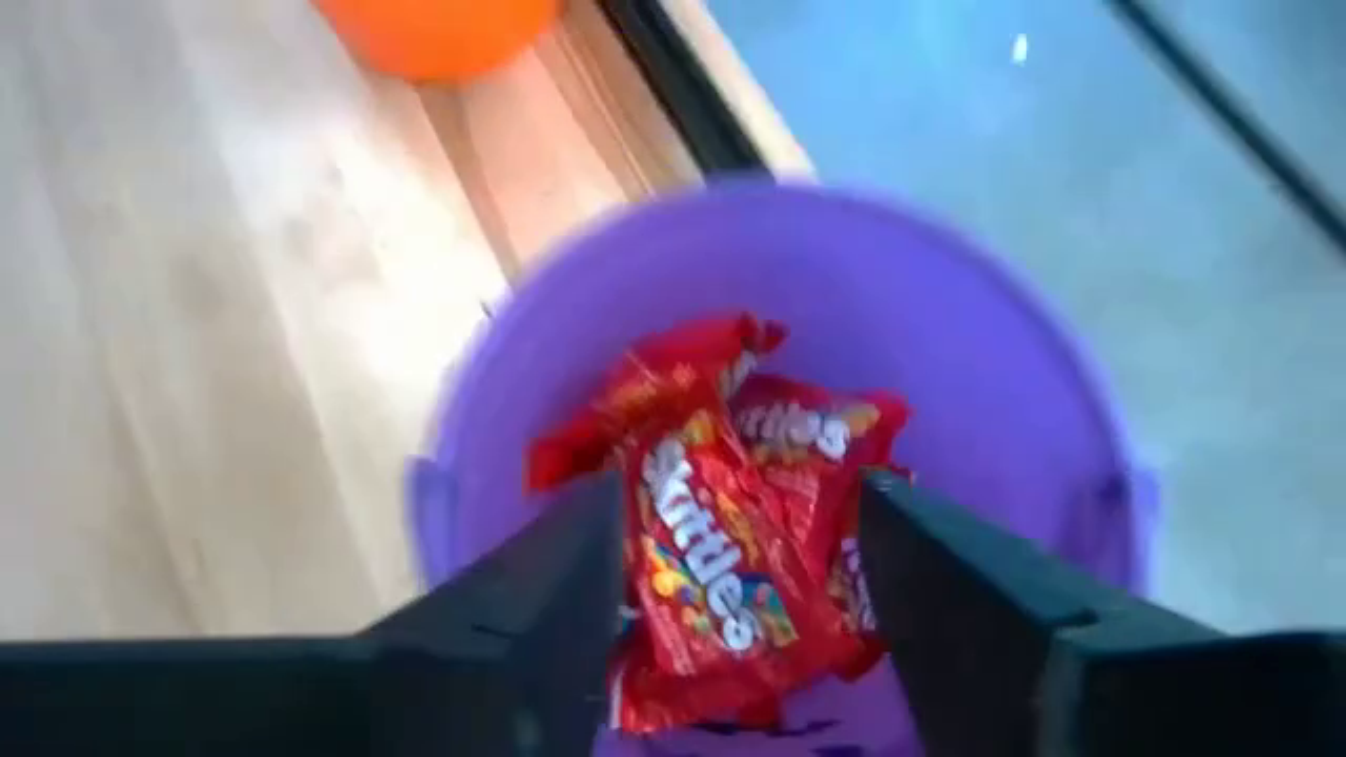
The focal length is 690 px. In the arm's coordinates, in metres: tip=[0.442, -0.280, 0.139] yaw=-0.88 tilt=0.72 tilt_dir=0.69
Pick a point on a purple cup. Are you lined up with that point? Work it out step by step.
Purple cup: pixel (863, 284)
Going straight down, the gripper lands at: (734, 535)
Offset right in the image ≈ 0.031 m
Offset up in the image ≈ 0.058 m
Image right, in the arm's axes = (cos(yaw), sin(yaw)) = (cos(-0.88), sin(-0.88)) = (0.637, -0.771)
Image up, in the arm's axes = (-sin(yaw), cos(yaw)) = (0.771, 0.637)
Move = offset right × image right + offset up × image up = 0.031 × (0.637, -0.771) + 0.058 × (0.771, 0.637) = (0.064, 0.013) m
Target = tip + move = (0.442, -0.280) + (0.064, 0.013) = (0.506, -0.267) m
Distance to move = √(0.064² + 0.013²) = 0.065 m
Lined up (within 0.02 m)? 0.065 ≥ 0.02, so no
